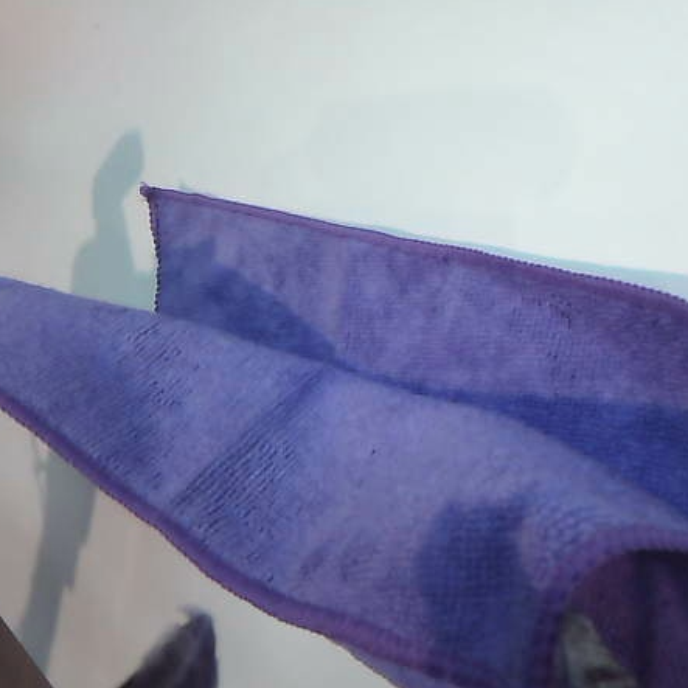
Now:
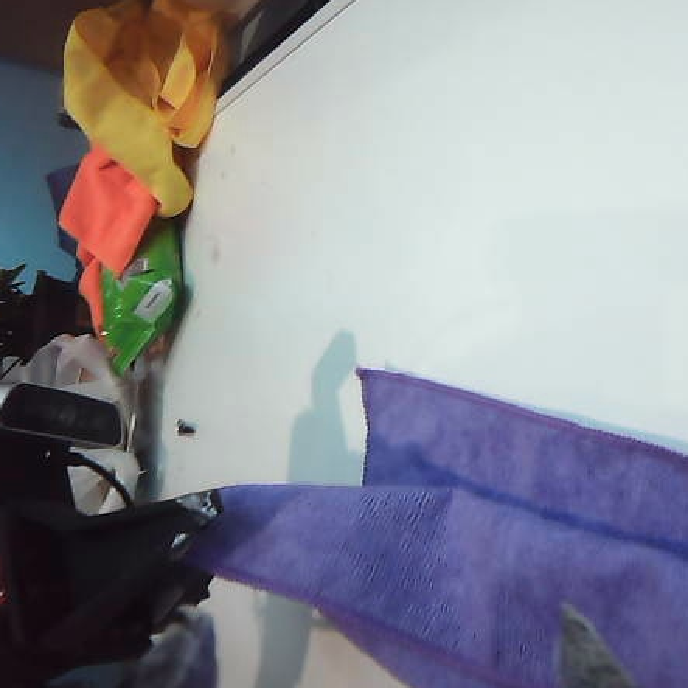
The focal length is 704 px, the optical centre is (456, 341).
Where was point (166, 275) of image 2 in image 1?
out of view
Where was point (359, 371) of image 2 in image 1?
[145, 190]
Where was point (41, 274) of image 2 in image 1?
out of view
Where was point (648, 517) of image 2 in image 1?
[460, 334]
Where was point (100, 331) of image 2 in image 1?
out of view
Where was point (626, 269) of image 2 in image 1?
[453, 55]
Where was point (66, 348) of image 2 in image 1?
out of view
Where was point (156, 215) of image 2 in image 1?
out of view
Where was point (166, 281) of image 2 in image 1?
out of view
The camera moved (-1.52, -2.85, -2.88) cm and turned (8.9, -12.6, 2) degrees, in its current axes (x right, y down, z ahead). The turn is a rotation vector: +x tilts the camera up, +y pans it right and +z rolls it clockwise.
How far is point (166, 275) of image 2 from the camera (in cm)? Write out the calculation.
Same point in image 1: out of view, so can't triangulate
Depth by eye ~ 72.8 cm
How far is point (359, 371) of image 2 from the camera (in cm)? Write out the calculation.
Same point in image 1: (145, 190)
Lens distortion: small
Corrected for the turn = (145, 190) rotated by (-8.9, 12.6, -2) degrees = (318, 316)
Disparity in y = 316 - 371 = -55 px
Pixels from centre = 316 - 341 = -25 px
Depth = (focal length * move down - pixels from centre * move ahead) / disparity = (704 * (-2.85) - (-25) * (-2.88)) / (-55) = (-2006.4 - 72) / (-55) = -2078.4 / (-55) = 37.8 cm
